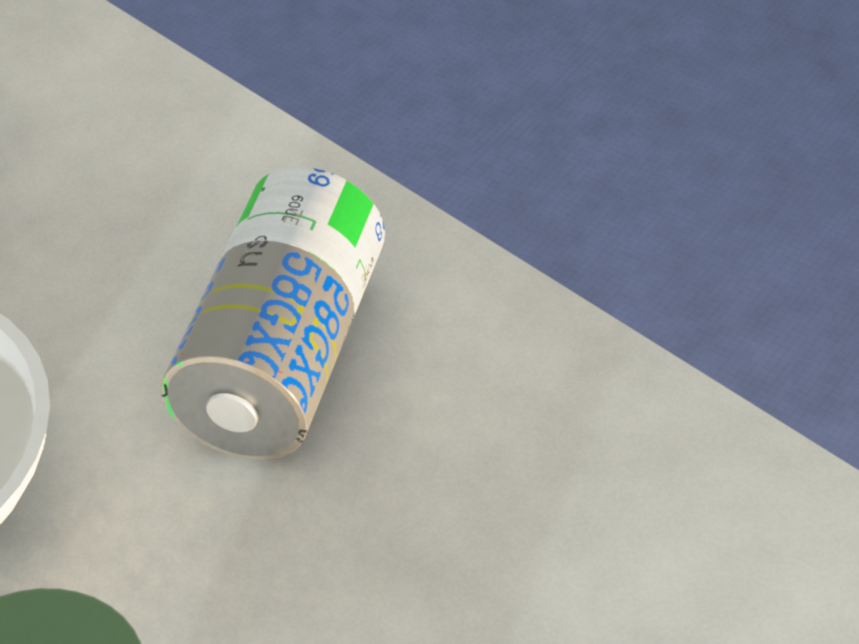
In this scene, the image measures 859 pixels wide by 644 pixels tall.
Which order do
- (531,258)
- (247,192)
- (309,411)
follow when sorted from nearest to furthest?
(309,411)
(247,192)
(531,258)

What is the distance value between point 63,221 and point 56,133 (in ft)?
0.110

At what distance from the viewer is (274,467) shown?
0.436 m

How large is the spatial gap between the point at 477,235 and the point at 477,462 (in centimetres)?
7.1

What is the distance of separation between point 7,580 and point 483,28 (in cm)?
225.2

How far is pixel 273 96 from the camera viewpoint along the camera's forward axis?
99.96 inches

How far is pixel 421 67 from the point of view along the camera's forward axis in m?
2.569

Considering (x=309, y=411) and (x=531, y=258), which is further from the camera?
(x=531, y=258)

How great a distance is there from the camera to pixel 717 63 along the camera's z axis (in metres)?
2.554

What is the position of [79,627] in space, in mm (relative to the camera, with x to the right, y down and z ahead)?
(-45, 40, 258)

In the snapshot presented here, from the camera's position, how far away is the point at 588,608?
408mm

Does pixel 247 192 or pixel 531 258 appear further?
pixel 531 258

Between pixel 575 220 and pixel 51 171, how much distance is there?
1.880 m

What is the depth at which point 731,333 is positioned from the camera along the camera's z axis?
87.82 inches

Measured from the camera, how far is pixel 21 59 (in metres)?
0.536

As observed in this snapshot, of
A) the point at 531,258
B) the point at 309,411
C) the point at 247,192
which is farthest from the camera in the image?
the point at 531,258

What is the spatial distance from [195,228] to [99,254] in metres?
0.024

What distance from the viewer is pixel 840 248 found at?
231.7 centimetres

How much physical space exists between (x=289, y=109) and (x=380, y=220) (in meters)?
2.083

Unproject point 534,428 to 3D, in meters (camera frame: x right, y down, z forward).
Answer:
(0.023, 0.024, 0.441)

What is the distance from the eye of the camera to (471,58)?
257.8cm

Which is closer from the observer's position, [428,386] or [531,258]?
[428,386]

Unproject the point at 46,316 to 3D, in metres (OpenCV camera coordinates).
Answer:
(-0.091, -0.001, 0.470)
